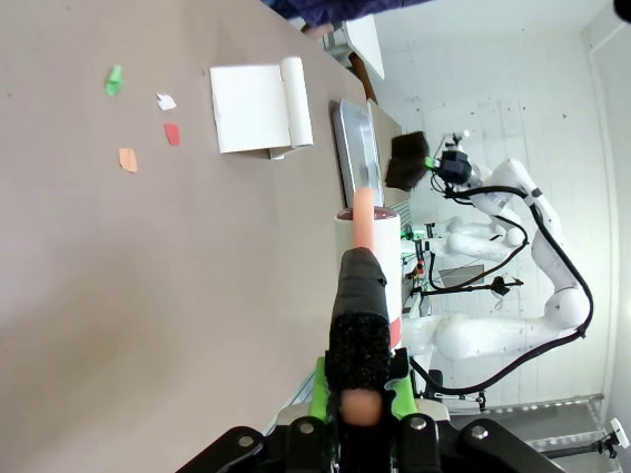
From the viewpoint of this photo, the spot at <571, 352> is 3.516 meters away.
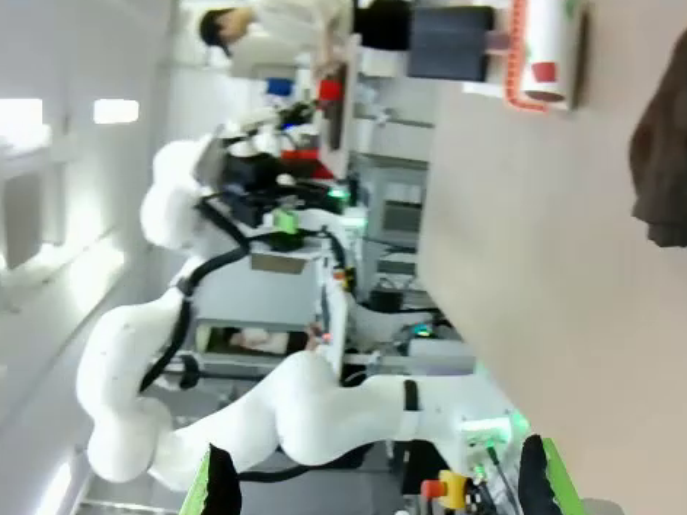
From the viewpoint of this photo, the spot at <229, 99> is 5.439 meters away.
